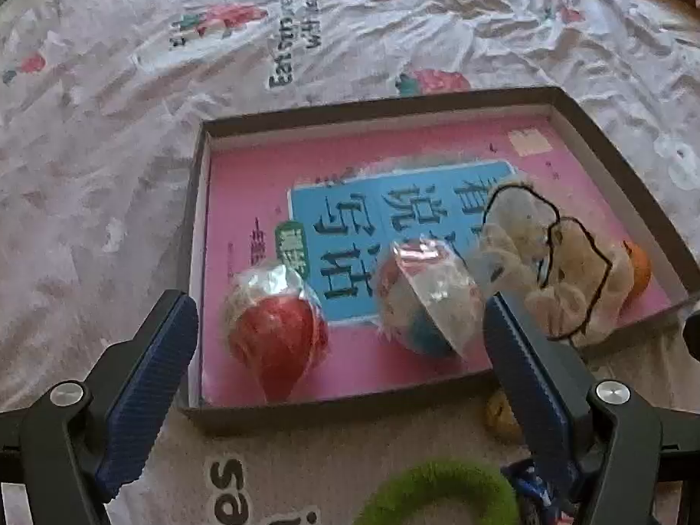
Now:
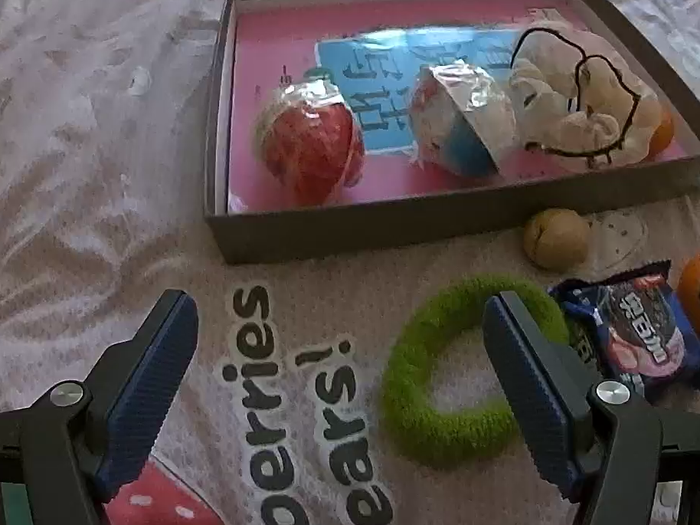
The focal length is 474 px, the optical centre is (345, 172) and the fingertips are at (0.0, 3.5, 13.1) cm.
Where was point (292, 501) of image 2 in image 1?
out of view
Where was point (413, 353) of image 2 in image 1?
out of view
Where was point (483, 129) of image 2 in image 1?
[444, 321]
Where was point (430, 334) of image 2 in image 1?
[386, 517]
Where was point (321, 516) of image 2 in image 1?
out of view
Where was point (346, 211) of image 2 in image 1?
[309, 405]
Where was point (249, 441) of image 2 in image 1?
out of view
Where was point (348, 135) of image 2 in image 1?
[310, 332]
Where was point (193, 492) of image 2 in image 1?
out of view
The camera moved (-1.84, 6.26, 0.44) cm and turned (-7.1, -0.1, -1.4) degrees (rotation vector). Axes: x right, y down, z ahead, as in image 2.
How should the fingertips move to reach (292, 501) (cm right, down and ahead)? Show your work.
Same point in image 1: out of view, so can't triangulate
Depth by eye: about 14.0 cm
Right of the camera: about -1.9 cm
Down from the camera: about 11.9 cm
From the fingertips = (right, down, depth) - fingertips = (-1.9, 11.9, 14.0) - (0.0, 3.5, 13.1) = (-1.9, 8.4, 0.9) cm
Between the fingers? no
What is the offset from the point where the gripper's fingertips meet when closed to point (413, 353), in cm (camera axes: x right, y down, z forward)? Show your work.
Same point in image 1: out of view, so can't triangulate
Depth by eye: about 16.7 cm
Right of the camera: about 2.6 cm
Down from the camera: about 6.8 cm
From the fingertips = (right, down, depth) - fingertips = (2.6, 6.8, 16.7) - (0.0, 3.5, 13.1) = (2.6, 3.3, 3.6) cm
Between the fingers? no
